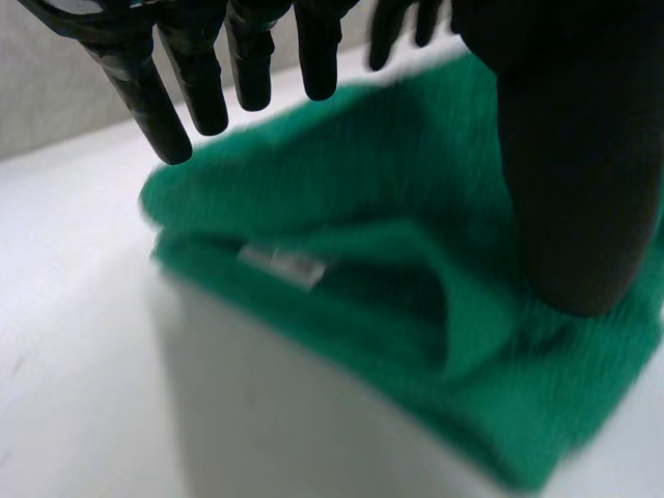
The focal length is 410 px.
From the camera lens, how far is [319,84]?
0.825ft

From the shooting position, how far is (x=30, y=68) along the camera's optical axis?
527 millimetres

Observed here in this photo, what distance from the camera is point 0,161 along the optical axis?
54.9 centimetres

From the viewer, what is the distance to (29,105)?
54.1 cm

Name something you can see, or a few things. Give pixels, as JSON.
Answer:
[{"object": "towel", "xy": [384, 238]}, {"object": "white label", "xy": [283, 266]}]

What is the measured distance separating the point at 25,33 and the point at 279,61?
0.348 meters

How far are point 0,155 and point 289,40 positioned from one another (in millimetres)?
459

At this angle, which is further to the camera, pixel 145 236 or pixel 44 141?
pixel 44 141

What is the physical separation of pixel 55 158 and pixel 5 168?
63mm

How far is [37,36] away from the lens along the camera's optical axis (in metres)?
0.518

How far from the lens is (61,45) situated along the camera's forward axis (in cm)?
53.3

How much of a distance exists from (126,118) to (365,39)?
0.440m

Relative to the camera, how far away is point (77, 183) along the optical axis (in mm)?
489

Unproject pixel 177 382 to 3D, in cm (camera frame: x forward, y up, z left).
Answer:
(29.1, -9.3, 11.1)

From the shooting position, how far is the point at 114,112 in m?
0.594

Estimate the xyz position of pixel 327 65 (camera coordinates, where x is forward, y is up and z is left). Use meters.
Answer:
(0.244, 0.113, 0.003)
